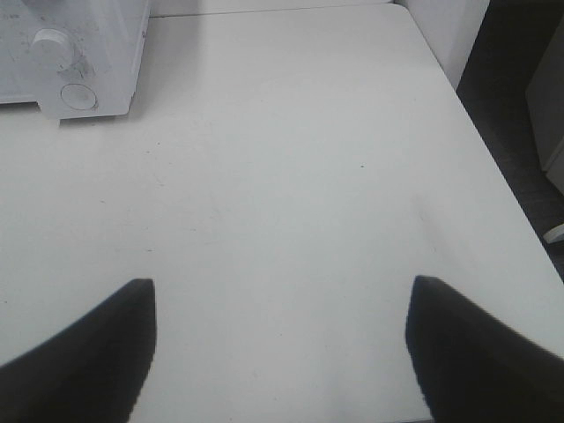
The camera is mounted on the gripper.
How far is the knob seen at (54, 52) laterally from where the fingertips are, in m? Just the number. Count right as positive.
-0.207
